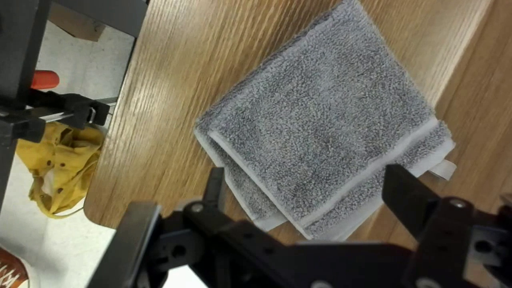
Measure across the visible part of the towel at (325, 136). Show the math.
Physical size ≈ 18.1 cm
Edge pixels: (237, 200), (410, 77)
Size in pixels = √((410 − 237)² + (200 − 77)²) = 212 px
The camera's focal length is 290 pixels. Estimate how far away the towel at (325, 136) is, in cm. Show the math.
Depth = focal length × physical size / size in pixels = 290 × 18.1 / 212 = 24.8 cm
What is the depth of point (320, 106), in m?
0.240
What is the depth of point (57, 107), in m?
0.248
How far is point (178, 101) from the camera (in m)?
0.260
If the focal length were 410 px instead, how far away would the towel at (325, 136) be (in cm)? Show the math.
Depth = focal length × physical size / size in pixels = 410 × 18.1 / 212 = 35.0 cm
